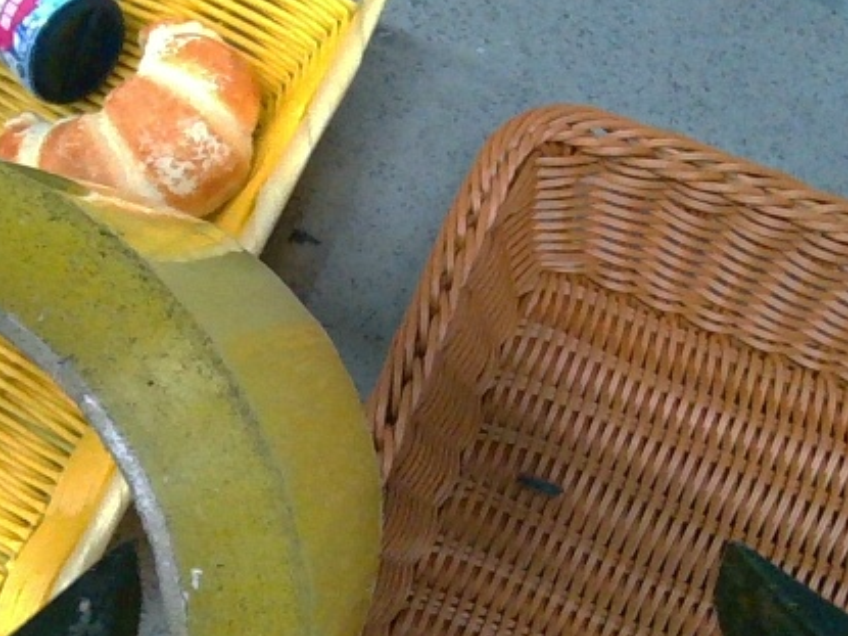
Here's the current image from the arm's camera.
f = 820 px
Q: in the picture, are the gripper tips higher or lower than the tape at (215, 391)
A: The gripper tips are lower in the picture.
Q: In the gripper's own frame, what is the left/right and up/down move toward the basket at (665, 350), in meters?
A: The gripper should go 0.112 m to the right and 0.075 m down.
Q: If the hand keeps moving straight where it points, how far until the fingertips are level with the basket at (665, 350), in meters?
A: I'd say 0.197 m.
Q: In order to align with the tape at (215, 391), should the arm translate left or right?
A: I'm going with left.
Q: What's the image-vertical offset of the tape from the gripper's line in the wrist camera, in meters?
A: A correction of 0.025 m up.
